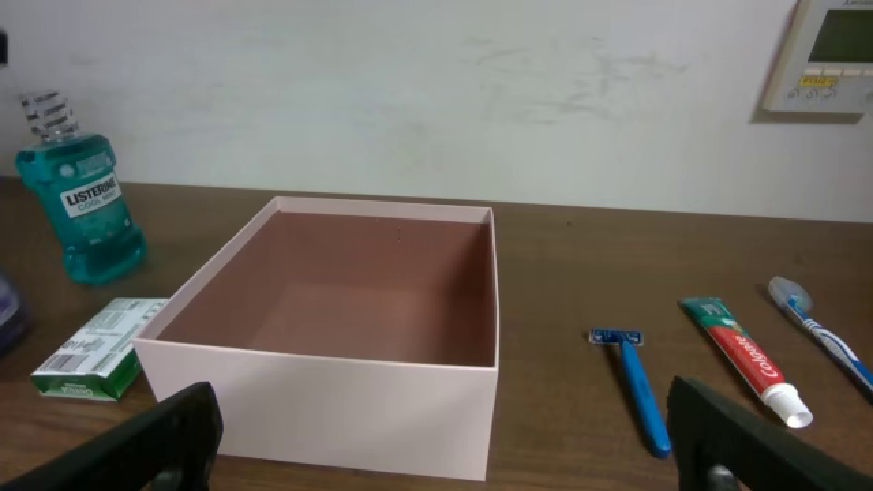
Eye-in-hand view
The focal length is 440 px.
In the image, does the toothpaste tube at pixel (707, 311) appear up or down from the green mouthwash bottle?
down
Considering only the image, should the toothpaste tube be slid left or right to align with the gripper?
left
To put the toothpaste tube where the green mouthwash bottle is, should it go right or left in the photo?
left
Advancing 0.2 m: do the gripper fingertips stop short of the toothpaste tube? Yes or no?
yes
